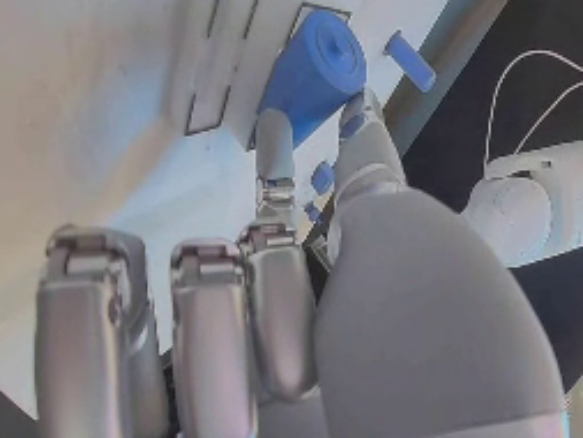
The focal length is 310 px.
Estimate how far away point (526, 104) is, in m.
0.634
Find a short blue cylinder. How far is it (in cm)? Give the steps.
Position in the image: (323, 65)
Edge pixels: (275, 107), (352, 35)
Span in pixels = √((352 − 275)² + (107 − 35)²) = 105 px
Actual span ≈ 4.2 cm
Depth = focal length × actual span ÷ span in pixels = 310 × 4.2 ÷ 105 = 12.4 cm
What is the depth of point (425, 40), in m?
0.317
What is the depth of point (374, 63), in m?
0.242
